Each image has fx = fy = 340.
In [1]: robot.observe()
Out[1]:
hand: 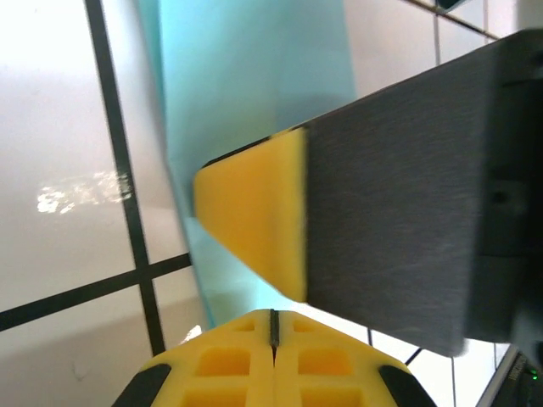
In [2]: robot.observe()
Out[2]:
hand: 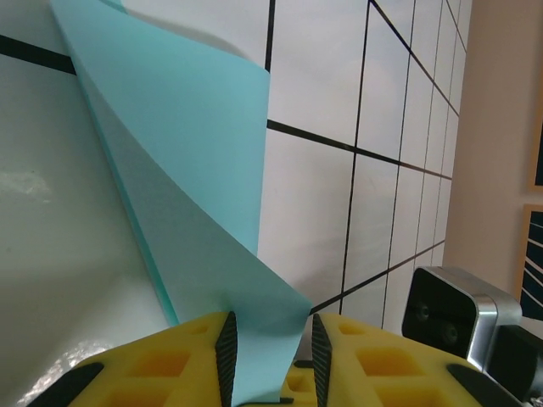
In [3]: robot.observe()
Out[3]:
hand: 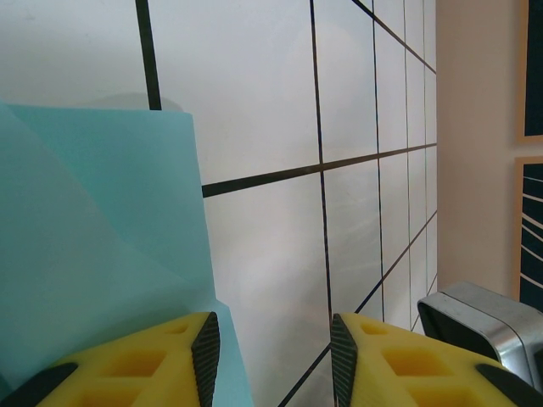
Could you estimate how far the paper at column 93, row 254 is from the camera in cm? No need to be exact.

Approximately 8 centimeters.

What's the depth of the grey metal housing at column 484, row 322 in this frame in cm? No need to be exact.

Approximately 10 centimeters.

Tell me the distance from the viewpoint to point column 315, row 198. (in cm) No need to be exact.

Approximately 17 centimeters.

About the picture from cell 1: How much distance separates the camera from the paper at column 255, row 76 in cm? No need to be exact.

Approximately 11 centimeters.

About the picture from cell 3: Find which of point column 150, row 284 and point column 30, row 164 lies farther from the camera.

Point column 150, row 284.

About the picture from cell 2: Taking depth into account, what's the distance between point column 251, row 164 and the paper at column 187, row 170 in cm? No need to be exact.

Approximately 3 centimeters.

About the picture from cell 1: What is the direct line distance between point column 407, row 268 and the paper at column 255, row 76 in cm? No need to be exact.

Approximately 8 centimeters.

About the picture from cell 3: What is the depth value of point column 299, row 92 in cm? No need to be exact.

Approximately 15 centimeters.

